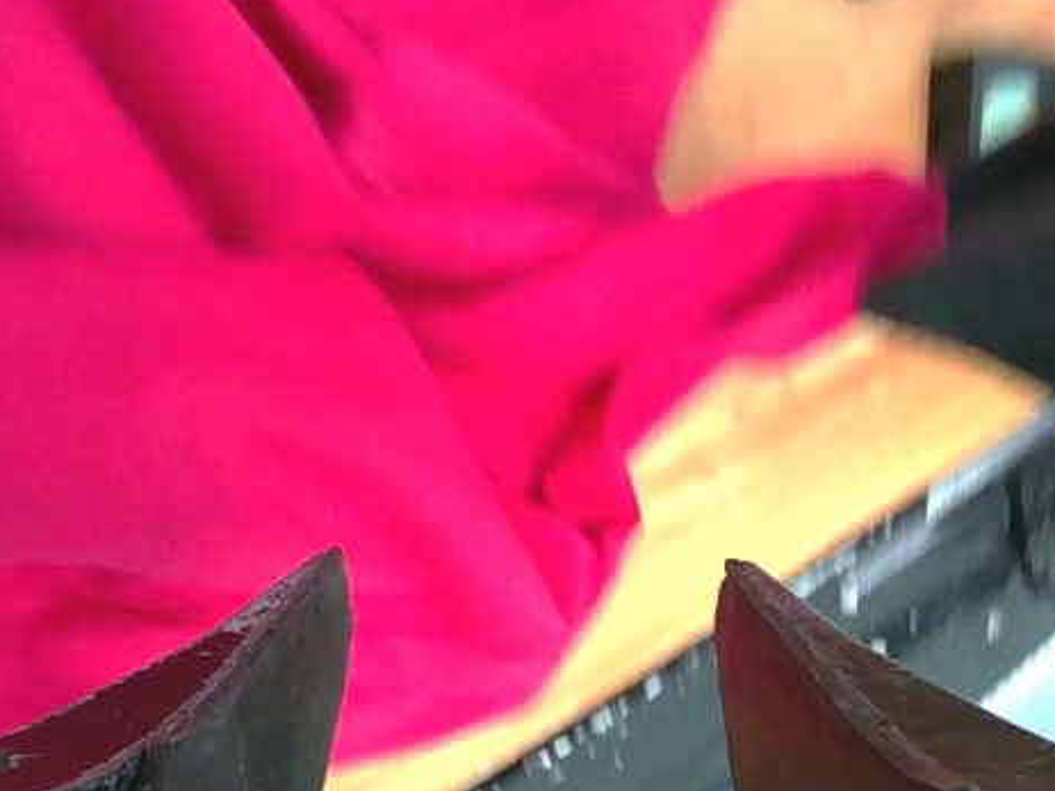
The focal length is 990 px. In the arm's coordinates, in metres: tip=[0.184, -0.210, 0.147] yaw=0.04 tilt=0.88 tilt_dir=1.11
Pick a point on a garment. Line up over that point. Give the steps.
Garment: pixel (131, 267)
Where the gripper would land: (317, 474)
Error right in the image ≈ -0.040 m
Error up in the image ≈ 0.048 m
Image right, in the arm's axes = (cos(yaw), sin(yaw)) = (cos(0.04), sin(0.04)) = (0.999, 0.040)
Image up, in the arm's axes = (-sin(yaw), cos(yaw)) = (-0.040, 0.999)
Move = error right · image right + error up · image up = -0.040 · (0.999, 0.040) + 0.048 · (-0.040, 0.999) = (-0.042, 0.046) m
Goal = tip + move = (0.184, -0.210) + (-0.042, 0.046) = (0.142, -0.164) m
Distance to move = √((-0.042)² + 0.046²) = 0.062 m
Lined up already (within 0.02 m)? 0.062 ≥ 0.02, so no
